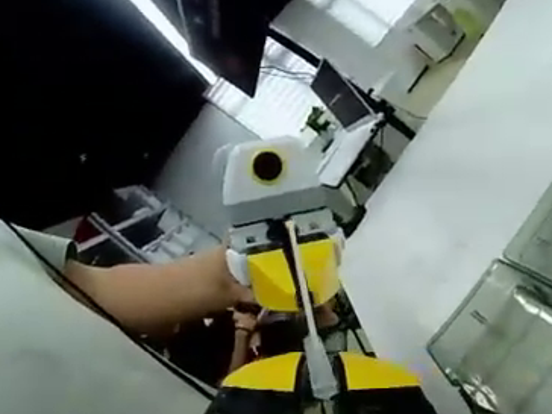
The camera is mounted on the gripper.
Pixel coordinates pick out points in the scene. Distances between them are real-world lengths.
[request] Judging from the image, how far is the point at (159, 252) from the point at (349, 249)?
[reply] About 77.8 inches.
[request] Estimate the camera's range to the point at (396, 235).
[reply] About 23.2 inches.
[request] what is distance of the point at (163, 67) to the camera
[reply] Its depth is about 129.6 inches.
